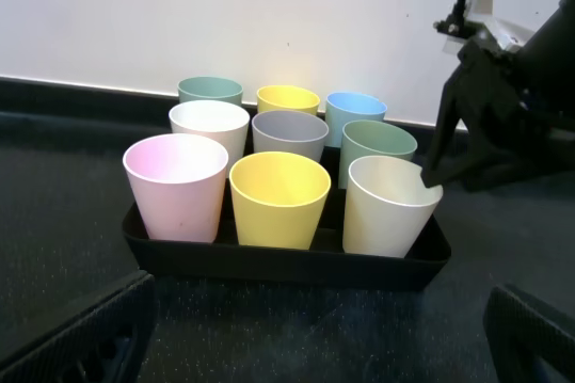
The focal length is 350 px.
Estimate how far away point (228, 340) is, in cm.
24.2
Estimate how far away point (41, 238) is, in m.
0.302
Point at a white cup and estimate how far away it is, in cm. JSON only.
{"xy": [392, 203], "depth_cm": 26.4}
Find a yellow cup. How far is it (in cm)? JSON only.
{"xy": [281, 182], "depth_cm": 32.0}
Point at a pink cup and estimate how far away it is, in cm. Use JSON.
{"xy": [176, 161], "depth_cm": 31.6}
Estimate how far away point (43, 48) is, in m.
0.472
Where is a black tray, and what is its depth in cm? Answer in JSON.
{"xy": [321, 266], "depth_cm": 28.0}
